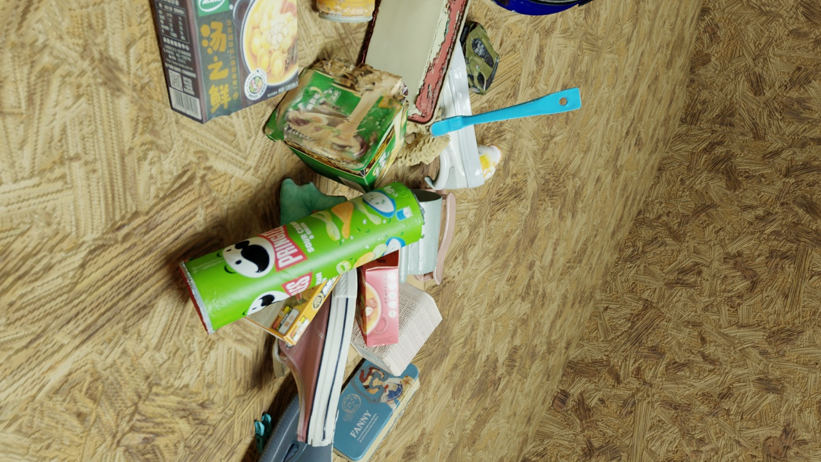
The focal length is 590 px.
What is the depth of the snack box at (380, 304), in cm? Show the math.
Opposite edges: (378, 258), (378, 346)
Actual size parallel to the image plane ≈ 11.2 cm
Size in the image = 346 - 258 = 88 px
Depth = focal length * actual size / size in the image = 590 * 11.2 / 88 = 75.1 cm
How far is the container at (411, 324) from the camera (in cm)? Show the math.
Opposite edges: (421, 290), (369, 361)
Actual size parallel to the image plane ≈ 12.8 cm
Size in the image = sqrt((421 - 369)^2 + (361 - 290)^2) = 88 px
Depth = focal length * actual size / size in the image = 590 * 12.8 / 88 = 85.8 cm
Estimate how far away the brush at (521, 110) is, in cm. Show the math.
Opposite edges: (405, 147), (579, 107)
Actual size parallel to the image plane ≈ 22.1 cm
Size in the image = sqrt((579 - 405)^2 + (147 - 107)^2) = 179 px
Depth = focal length * actual size / size in the image = 590 * 22.1 / 179 = 72.8 cm
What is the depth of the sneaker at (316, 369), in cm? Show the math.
Opposite edges: (349, 270), (316, 446)
Actual size parallel to the image plane ≈ 21.1 cm
Size in the image = sqrt((349 - 316)^2 + (446 - 270)^2) = 179 px
Depth = focal length * actual size / size in the image = 590 * 21.1 / 179 = 69.5 cm
